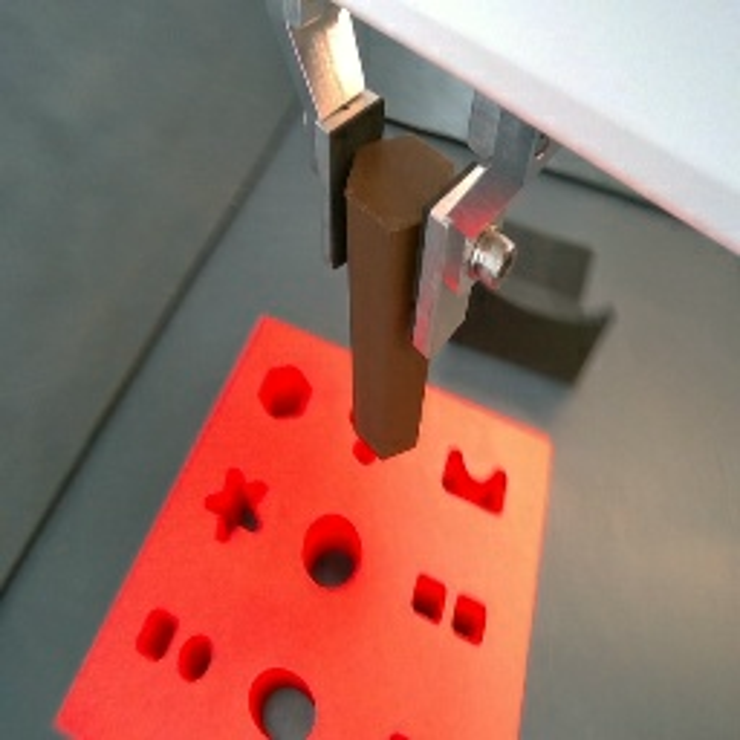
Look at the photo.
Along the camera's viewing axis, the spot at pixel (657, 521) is 0.351 m out.
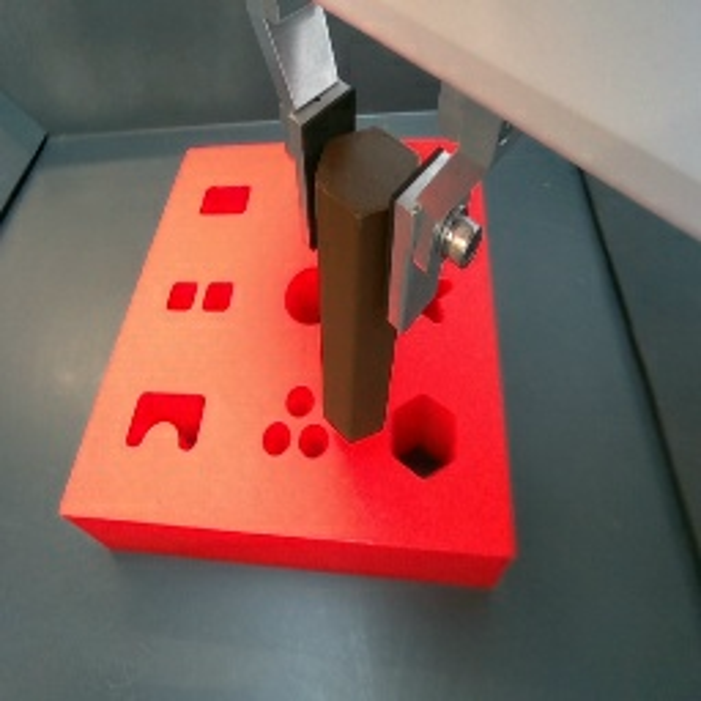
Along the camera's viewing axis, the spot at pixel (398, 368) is 0.239 m out.
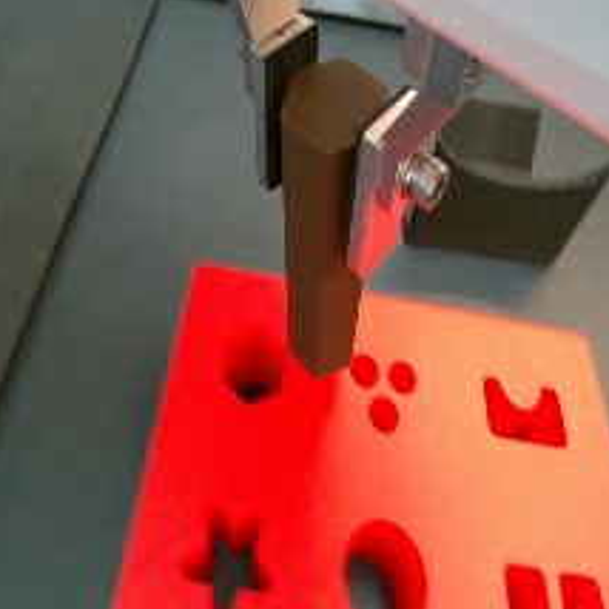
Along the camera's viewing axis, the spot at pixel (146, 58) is 0.413 m out.
